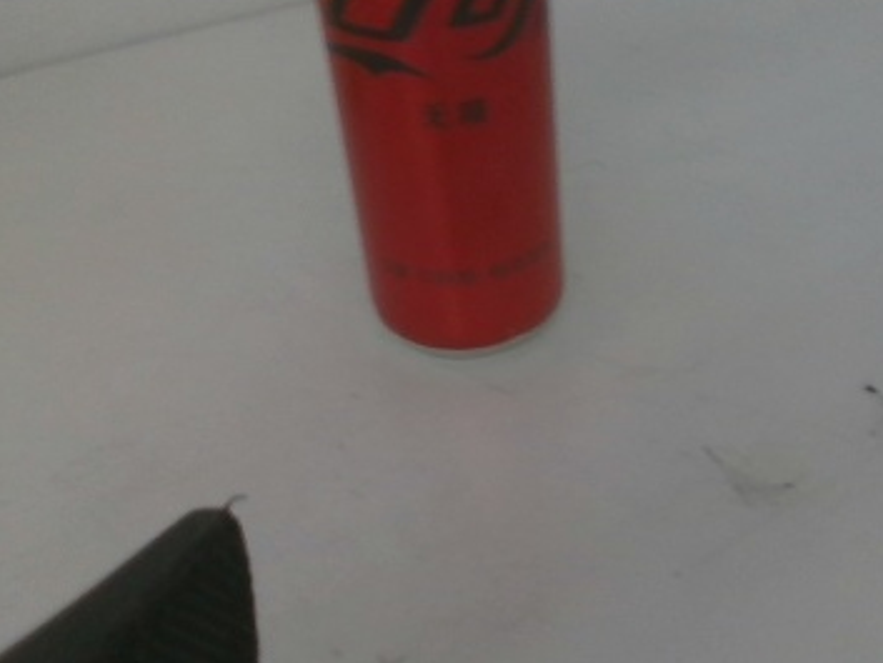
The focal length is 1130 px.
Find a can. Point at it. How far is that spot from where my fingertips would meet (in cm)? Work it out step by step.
Where the fingertips would meet: at (603, 570), depth ≈ 11.9 cm
Can: at (436, 118), depth ≈ 27.2 cm
Ahead = object depth − fingertip depth = 27.2 − 11.9 = 15.3 cm
Right of the fingertips ≈ -3.5 cm
Down from the fingertips ≈ -7.2 cm
Distance = √(ahead² + right² + down²) = √(15.3² + (-3.5)² + (-7.2)²) = 17.3 cm
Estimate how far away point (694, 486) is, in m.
0.279
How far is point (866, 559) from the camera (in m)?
0.261
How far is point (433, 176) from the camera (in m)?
0.283
